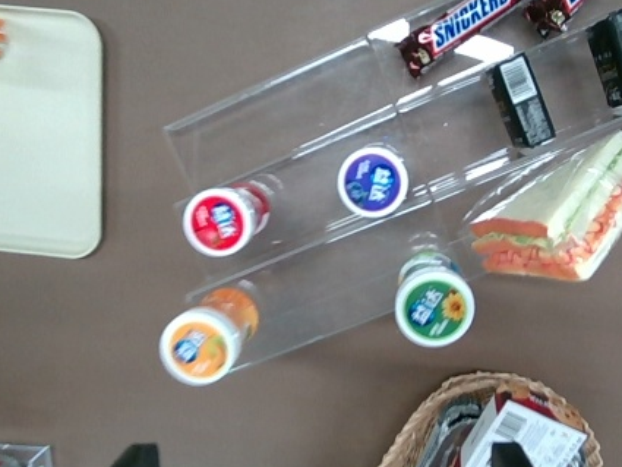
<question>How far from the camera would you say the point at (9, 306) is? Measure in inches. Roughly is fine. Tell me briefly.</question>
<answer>27 inches, roughly.</answer>
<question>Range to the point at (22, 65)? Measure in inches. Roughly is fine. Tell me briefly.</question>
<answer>Maybe 26 inches.</answer>
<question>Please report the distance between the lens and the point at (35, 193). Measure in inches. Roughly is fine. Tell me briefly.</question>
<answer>Estimated at 26 inches.</answer>
